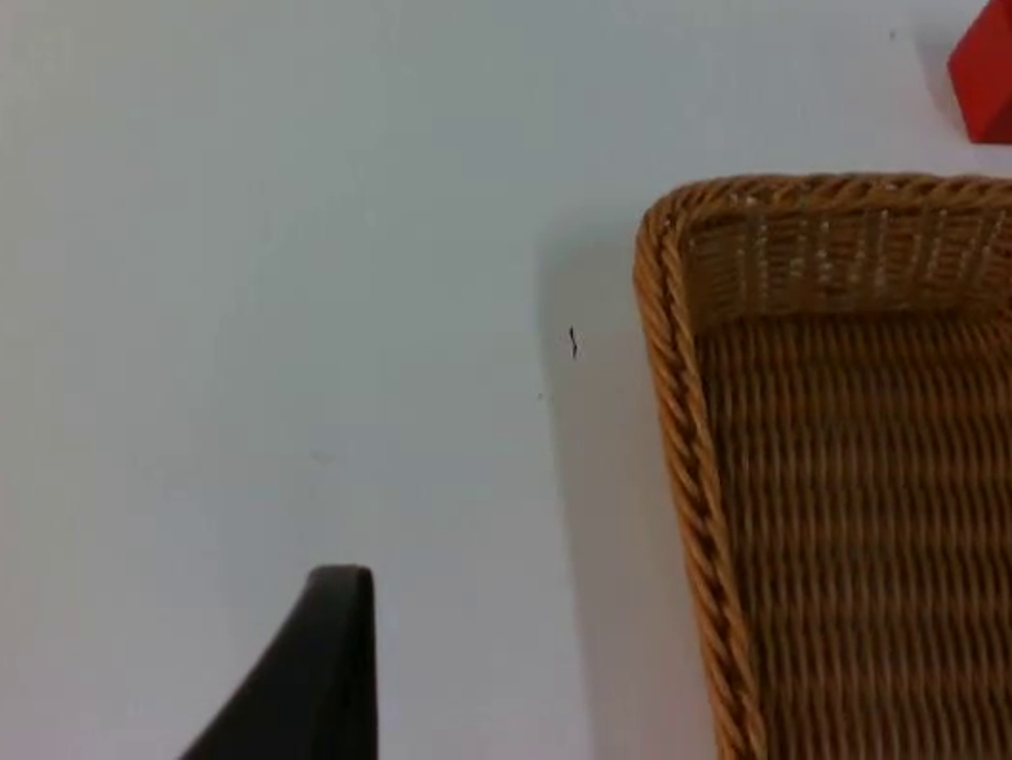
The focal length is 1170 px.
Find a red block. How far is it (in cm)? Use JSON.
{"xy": [980, 63], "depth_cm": 49.5}
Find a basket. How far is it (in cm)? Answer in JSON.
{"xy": [827, 321], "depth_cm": 44.3}
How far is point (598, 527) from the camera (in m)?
0.410
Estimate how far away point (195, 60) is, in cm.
49.8
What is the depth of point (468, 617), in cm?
39.2
